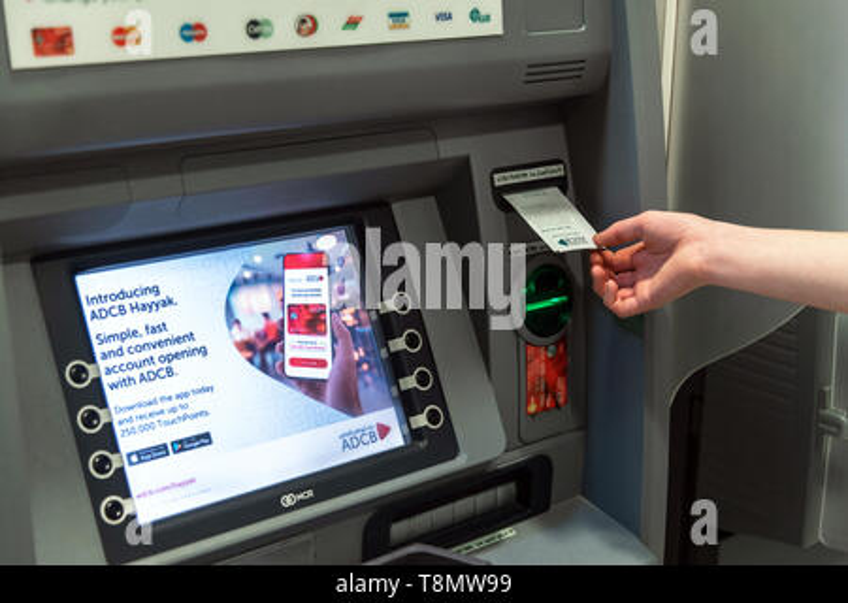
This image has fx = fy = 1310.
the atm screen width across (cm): 27
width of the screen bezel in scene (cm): 37
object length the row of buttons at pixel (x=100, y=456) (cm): 15
